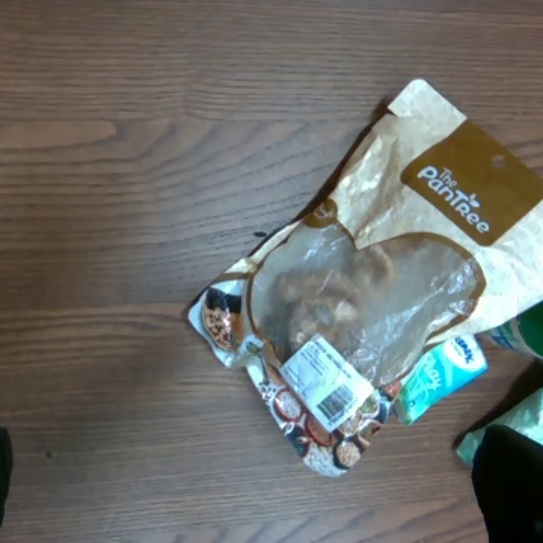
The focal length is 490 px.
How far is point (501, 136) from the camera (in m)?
0.368
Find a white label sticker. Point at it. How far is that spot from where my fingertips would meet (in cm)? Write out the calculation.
Where the fingertips would meet: pixel (234, 446), depth ≈ 9.5 cm
White label sticker: pixel (332, 389), depth ≈ 29.1 cm
Forward = object depth - fingertip depth = 29.1 - 9.5 = 19.6 cm
Right of the fingertips ≈ 5.6 cm
Down from the fingertips ≈ 3.6 cm
Distance = √(forward² + right² + down²) = √(19.6² + 5.6² + 3.6²) = 20.7 cm
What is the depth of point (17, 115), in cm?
31.5
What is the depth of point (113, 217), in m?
0.326
